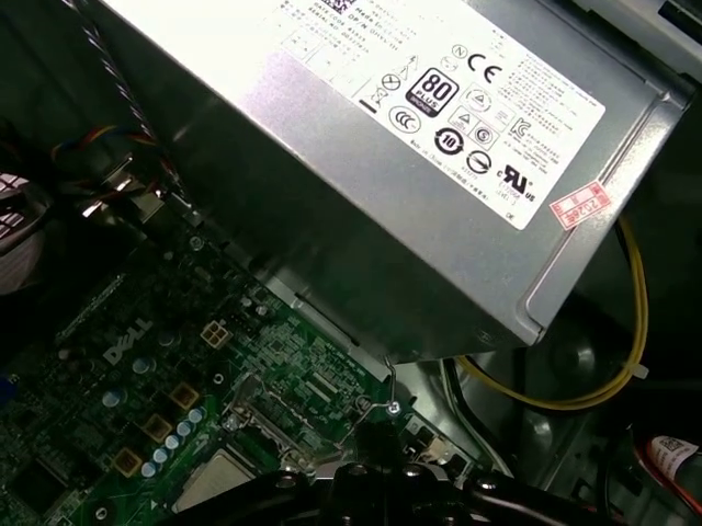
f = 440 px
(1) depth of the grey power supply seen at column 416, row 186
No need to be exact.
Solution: 9 cm
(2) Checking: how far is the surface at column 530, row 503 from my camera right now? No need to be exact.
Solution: 10 cm
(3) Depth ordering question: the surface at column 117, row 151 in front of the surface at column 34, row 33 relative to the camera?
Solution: no
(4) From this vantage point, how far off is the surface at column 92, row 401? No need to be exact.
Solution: 20 cm
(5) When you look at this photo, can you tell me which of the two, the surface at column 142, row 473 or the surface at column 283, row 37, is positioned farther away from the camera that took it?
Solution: the surface at column 142, row 473
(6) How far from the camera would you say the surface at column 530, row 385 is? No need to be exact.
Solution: 24 cm
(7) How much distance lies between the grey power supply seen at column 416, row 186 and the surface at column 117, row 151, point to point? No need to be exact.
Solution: 15 cm
